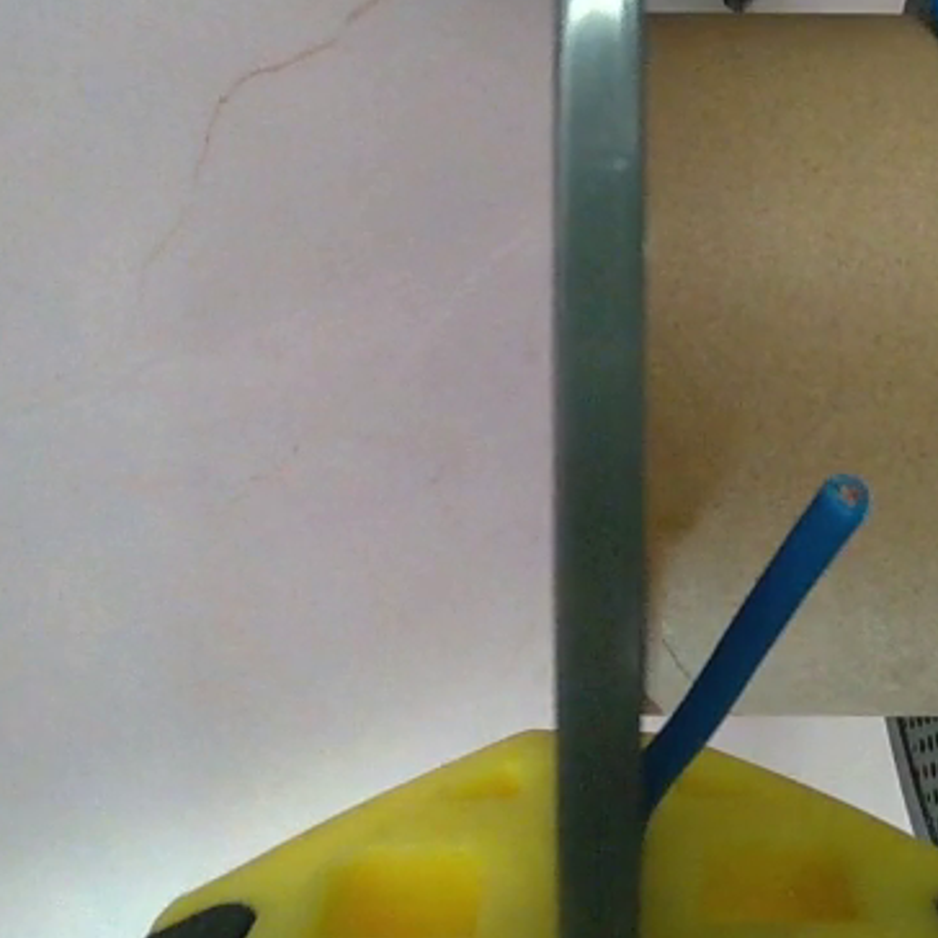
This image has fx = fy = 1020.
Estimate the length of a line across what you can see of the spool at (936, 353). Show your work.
True span: about 7.1 cm
Endpoints: (936, 39), (936, 712)
Span in pixels = 712 - 39 = 673 px
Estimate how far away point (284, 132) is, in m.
0.30
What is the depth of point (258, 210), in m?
0.30
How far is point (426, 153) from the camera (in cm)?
29.2
